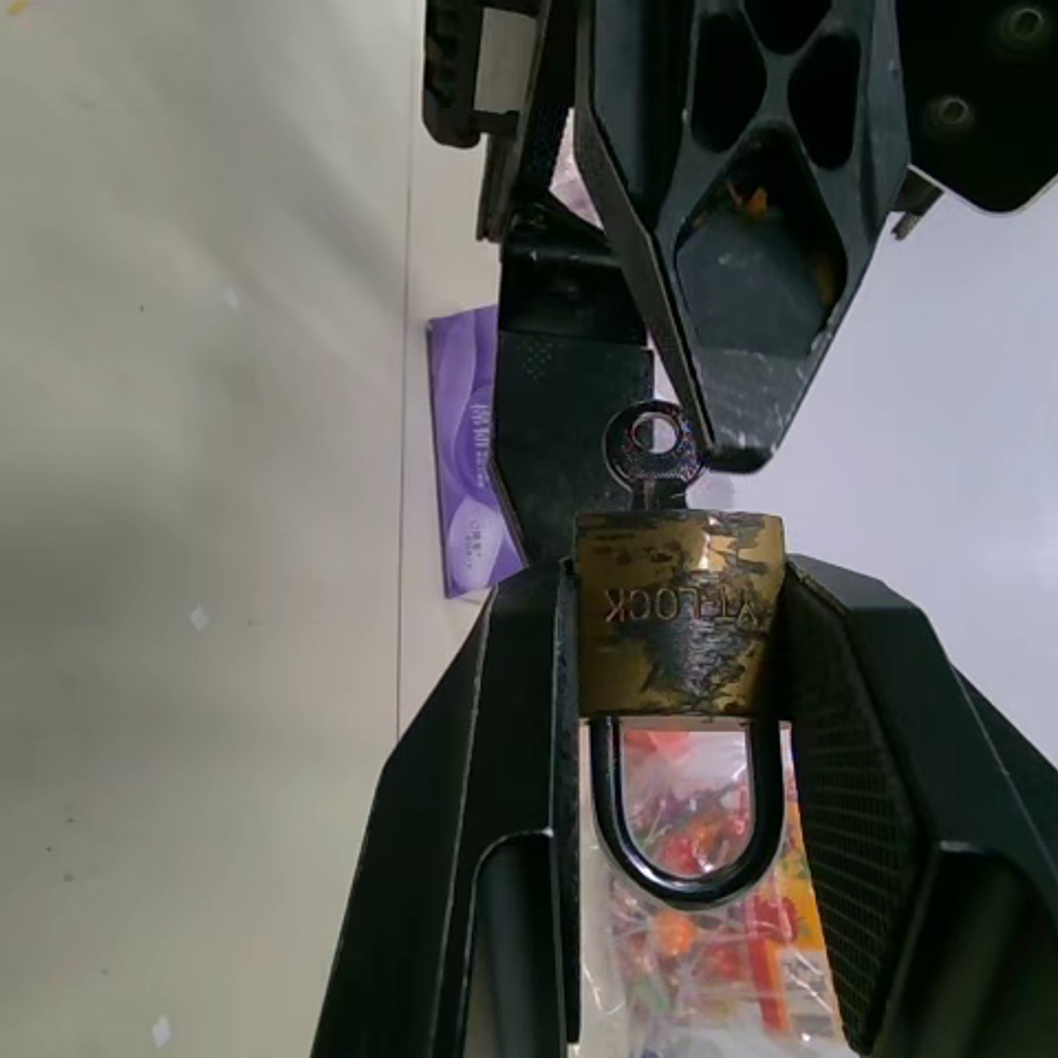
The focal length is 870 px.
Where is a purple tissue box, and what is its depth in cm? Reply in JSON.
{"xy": [481, 556], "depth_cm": 36.6}
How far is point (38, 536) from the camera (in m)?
0.18
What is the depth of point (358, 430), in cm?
32.7
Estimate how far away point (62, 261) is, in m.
0.20
